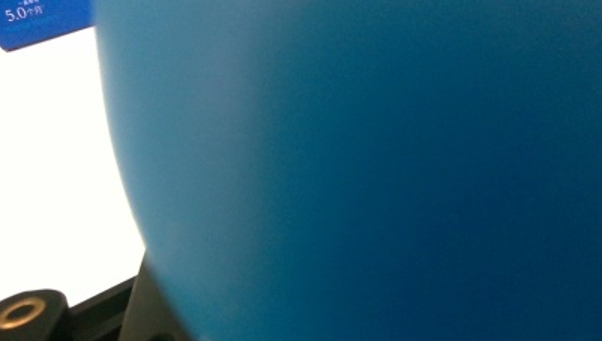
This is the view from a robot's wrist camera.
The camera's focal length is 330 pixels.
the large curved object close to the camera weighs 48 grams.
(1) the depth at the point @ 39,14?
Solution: It's 33.3 centimetres away.
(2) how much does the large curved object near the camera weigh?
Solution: it weighs 48 grams.
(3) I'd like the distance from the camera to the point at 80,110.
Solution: Maybe 26.7 centimetres.
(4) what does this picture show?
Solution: a big, smooth, blurry blue object with a curved edge fills most of the view, with a bright white background, part of a printed item in the top left and dark gripper parts at the bottom left.
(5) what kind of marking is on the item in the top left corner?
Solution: it has small white printed text, including "5.0" followed by some chinese characters.
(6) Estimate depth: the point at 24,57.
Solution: Looks like 32.6 centimetres.
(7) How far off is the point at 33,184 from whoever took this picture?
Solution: Maybe 21.3 centimetres.
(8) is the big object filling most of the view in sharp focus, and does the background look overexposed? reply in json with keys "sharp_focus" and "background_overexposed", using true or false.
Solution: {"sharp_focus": false, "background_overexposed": true}
